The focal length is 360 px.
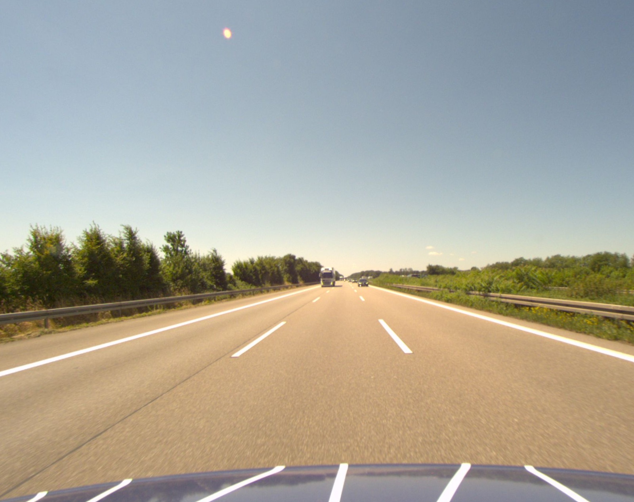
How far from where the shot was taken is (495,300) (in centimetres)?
1442

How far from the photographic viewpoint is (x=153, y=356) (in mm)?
8508

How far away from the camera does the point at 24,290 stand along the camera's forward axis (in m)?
16.2

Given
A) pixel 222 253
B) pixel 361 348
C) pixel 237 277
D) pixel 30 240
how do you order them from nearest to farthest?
pixel 361 348
pixel 30 240
pixel 222 253
pixel 237 277

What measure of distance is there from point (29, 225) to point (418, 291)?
26131 millimetres

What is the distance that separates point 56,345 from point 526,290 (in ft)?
55.0

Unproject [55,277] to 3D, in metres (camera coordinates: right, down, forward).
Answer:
(-12.09, 1.30, 17.79)

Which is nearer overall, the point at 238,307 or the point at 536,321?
the point at 536,321

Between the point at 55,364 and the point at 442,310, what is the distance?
14.3 m

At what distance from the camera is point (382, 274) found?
70283 millimetres

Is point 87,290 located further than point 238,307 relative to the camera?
No

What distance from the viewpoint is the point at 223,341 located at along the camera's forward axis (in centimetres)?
1000

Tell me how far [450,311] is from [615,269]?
44.4 meters

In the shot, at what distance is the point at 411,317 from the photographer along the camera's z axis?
46.6 ft

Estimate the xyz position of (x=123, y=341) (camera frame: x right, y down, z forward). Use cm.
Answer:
(-567, 270, 1098)

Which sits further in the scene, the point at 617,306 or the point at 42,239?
the point at 42,239

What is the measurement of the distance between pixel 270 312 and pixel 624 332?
47.8 ft

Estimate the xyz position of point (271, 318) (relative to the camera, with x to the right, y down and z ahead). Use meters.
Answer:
(-1.95, 2.99, 15.88)

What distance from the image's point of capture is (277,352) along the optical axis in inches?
325

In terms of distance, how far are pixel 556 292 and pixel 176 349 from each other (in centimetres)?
1365

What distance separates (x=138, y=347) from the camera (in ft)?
32.0

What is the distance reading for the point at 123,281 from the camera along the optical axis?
2193 centimetres

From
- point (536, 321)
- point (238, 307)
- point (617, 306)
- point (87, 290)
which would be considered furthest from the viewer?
point (238, 307)
